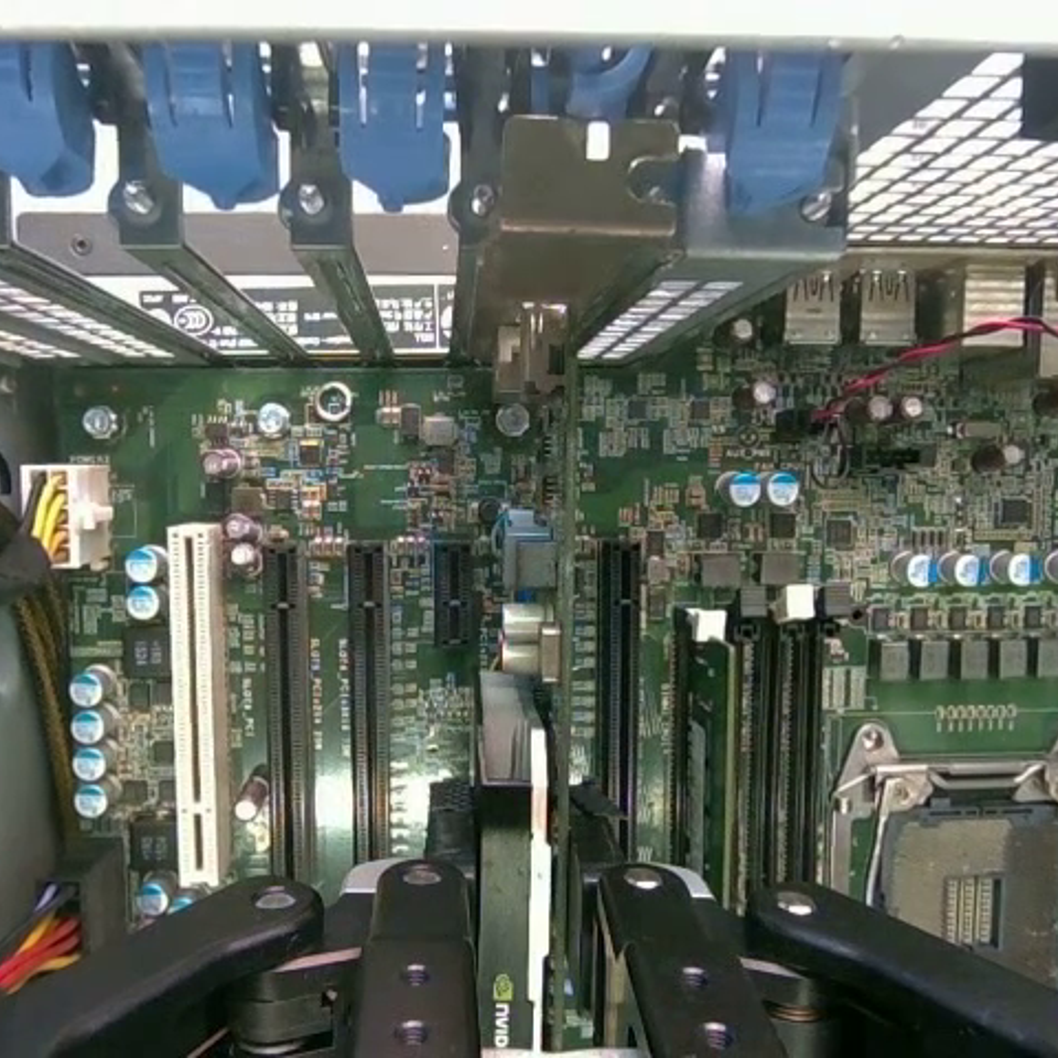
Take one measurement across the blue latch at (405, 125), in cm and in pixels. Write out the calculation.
Actual size ≈ 1.1 cm
Edge pixels: (339, 127), (443, 125)
Size in the image = √((443 − 339)² + (127 − 125)²) = 104 px
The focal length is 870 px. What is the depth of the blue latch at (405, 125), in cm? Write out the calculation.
Depth = focal length × actual size ÷ size in the image = 870 × 1.1 ÷ 104 = 9.2 cm
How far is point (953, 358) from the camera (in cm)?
21.3
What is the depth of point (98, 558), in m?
0.203
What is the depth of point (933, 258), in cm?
18.5
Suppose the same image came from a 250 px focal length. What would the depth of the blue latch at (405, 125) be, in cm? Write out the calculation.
Depth = focal length × actual size ÷ size in the image = 250 × 1.1 ÷ 104 = 2.6 cm
